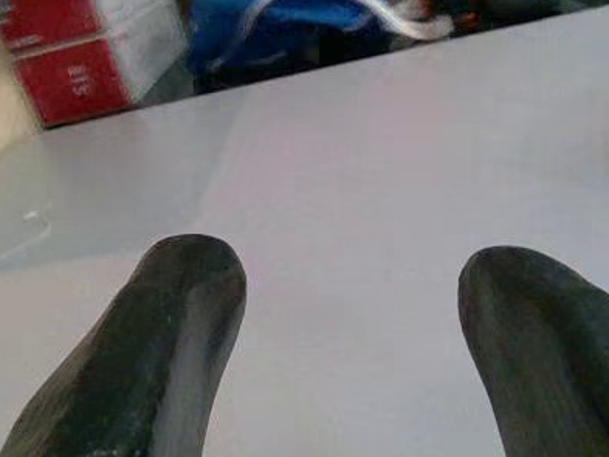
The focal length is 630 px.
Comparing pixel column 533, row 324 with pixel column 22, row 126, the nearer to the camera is pixel column 533, row 324.
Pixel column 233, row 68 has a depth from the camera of 0.905 meters.
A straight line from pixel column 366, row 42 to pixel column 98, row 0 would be 0.361 meters long.
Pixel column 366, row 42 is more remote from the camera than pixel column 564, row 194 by 0.468 meters.
